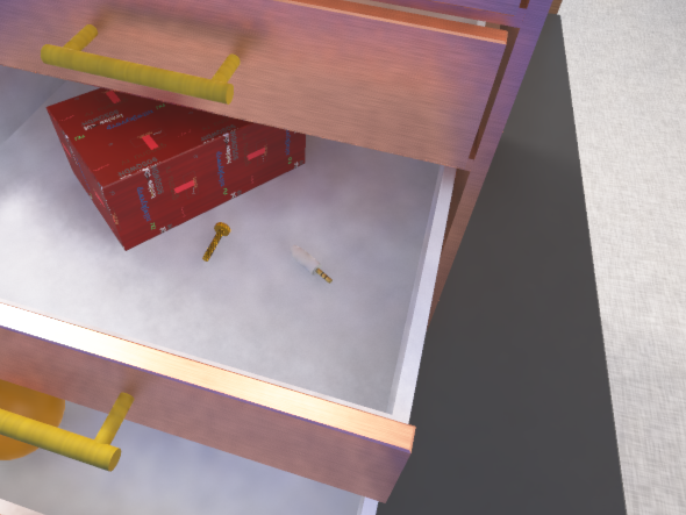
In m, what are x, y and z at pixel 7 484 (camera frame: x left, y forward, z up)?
(0.232, 0.383, -0.157)

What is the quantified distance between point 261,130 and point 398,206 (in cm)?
12.2

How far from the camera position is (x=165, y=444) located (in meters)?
0.41

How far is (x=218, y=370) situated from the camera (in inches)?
9.99

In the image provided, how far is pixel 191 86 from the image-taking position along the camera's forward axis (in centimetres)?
28.4

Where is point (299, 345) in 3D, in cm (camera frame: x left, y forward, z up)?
(2.8, 35.6, -5.6)

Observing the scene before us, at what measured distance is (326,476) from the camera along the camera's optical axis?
0.30 m

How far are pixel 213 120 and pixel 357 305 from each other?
16.4cm

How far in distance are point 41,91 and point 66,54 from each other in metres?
0.22

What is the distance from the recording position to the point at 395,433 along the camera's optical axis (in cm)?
24.3

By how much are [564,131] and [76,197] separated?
1.815 feet

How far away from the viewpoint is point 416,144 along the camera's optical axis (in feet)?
1.05

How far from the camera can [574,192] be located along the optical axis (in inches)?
24.18

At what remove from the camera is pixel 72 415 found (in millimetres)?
415

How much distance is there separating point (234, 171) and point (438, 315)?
228 millimetres

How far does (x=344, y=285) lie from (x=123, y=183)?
0.16m

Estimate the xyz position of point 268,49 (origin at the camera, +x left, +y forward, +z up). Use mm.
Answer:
(41, 295, 114)

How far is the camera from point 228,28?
0.29 metres
